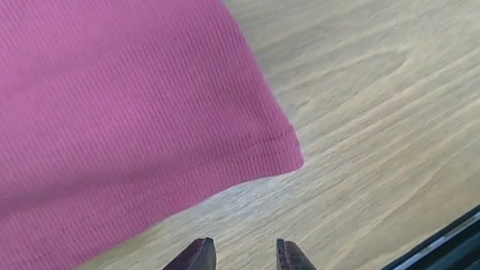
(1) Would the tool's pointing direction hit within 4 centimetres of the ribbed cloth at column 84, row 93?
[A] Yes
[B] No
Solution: B
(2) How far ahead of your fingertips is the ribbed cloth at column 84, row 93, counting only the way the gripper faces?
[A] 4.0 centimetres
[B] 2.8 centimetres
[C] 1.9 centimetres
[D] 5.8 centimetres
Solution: D
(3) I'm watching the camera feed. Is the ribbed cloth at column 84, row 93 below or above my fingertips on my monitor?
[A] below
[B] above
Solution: B
